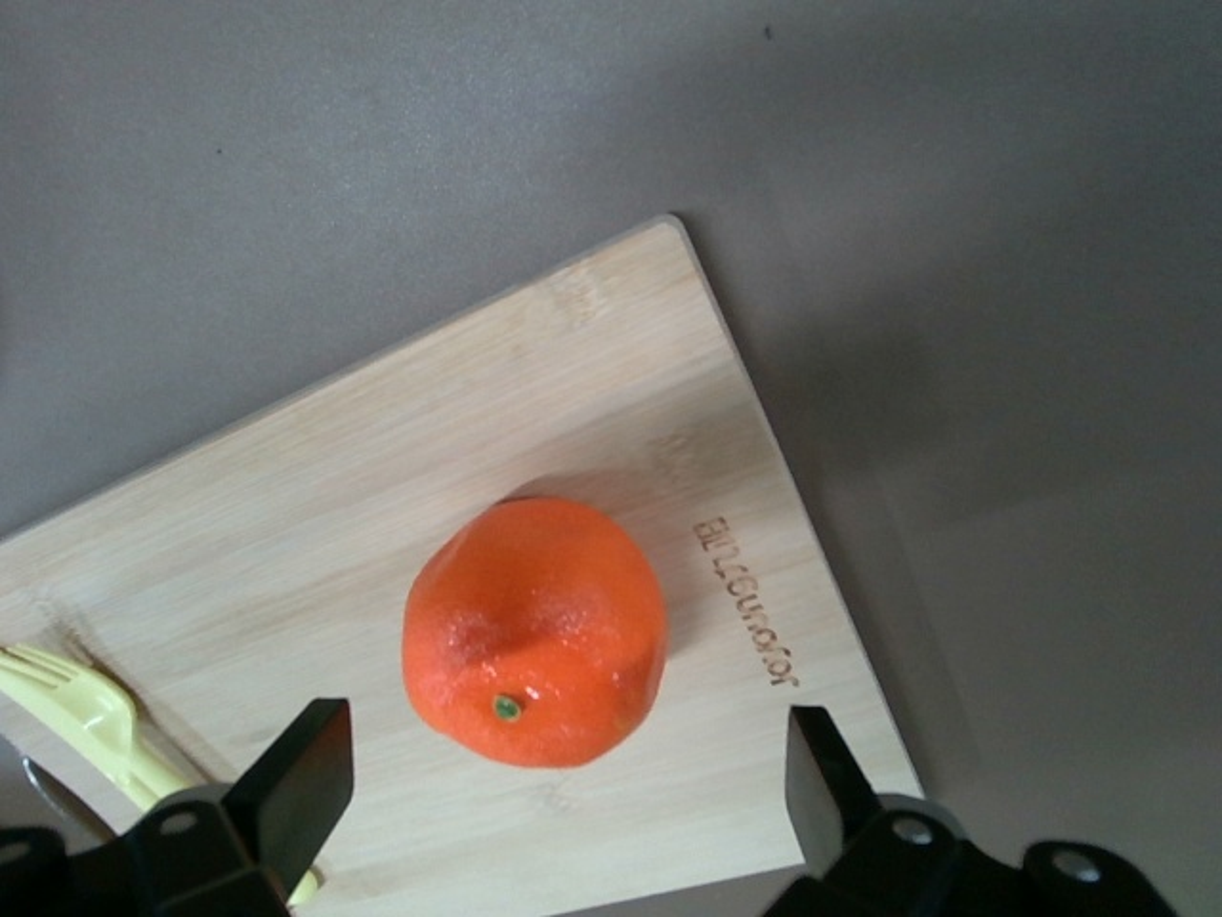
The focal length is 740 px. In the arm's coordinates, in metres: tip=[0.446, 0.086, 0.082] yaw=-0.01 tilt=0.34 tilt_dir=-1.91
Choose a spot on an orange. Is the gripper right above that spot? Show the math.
Orange: at (535, 631)
Going straight down, the gripper lands at: (584, 686)
Error right in the image ≈ -0.011 m
Error up in the image ≈ 0.015 m
Image right, in the arm's axes = (cos(yaw), sin(yaw)) = (cos(-0.01), sin(-0.01)) = (1.000, -0.010)
Image up, in the arm's axes = (-sin(yaw), cos(yaw)) = (0.010, 1.000)
Move = error right × image right + error up × image up = -0.011 × (1.000, -0.010) + 0.015 × (0.010, 1.000) = (-0.011, 0.015) m
New position = tip + move = (0.446, 0.086) + (-0.011, 0.015) = (0.435, 0.101) m
Distance to move = √((-0.011)² + 0.015²) = 0.019 m
Lined up (within 0.02 m)? 0.019 < 0.02, so yes
